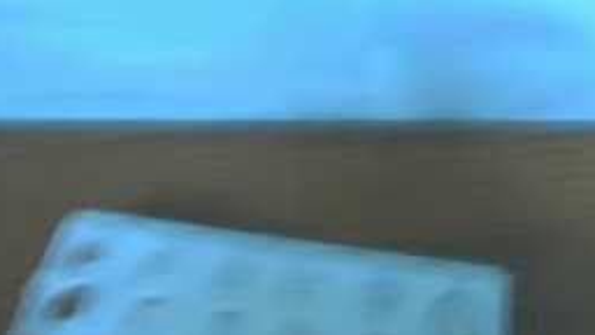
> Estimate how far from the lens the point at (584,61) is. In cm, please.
38.6
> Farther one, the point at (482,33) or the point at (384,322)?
point at (482,33)
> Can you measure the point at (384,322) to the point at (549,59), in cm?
18.6
